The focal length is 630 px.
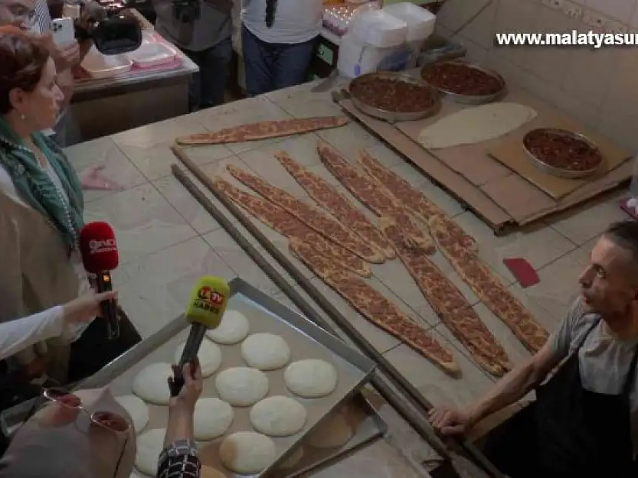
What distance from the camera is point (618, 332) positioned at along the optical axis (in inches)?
72.0

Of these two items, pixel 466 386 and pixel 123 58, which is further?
pixel 123 58

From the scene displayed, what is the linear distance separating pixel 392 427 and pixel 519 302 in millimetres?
832

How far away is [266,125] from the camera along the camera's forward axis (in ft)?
11.1

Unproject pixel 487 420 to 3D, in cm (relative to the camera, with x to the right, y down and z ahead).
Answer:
(59, 63, 218)

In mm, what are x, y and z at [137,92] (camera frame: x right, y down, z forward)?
(-995, -802, 3451)

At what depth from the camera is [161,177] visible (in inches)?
119

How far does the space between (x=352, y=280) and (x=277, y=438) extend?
84 centimetres

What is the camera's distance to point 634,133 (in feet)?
11.1

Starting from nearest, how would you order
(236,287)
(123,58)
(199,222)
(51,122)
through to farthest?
(51,122) < (236,287) < (199,222) < (123,58)

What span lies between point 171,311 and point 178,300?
62mm

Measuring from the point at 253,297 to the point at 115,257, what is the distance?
0.60 m

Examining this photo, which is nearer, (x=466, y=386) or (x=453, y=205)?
(x=466, y=386)

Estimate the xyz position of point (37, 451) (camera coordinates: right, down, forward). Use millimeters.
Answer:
(-492, 373, 1104)

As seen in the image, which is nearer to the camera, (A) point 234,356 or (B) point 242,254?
(A) point 234,356

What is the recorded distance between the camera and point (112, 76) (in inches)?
131

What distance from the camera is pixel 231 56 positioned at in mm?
4517

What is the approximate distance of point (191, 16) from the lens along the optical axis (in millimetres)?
3787

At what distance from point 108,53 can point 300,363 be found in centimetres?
205

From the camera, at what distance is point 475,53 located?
4136 millimetres

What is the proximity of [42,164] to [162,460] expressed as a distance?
105 centimetres

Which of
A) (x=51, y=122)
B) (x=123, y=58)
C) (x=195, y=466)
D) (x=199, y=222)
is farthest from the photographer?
(x=123, y=58)

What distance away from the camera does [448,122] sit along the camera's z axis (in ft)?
11.3
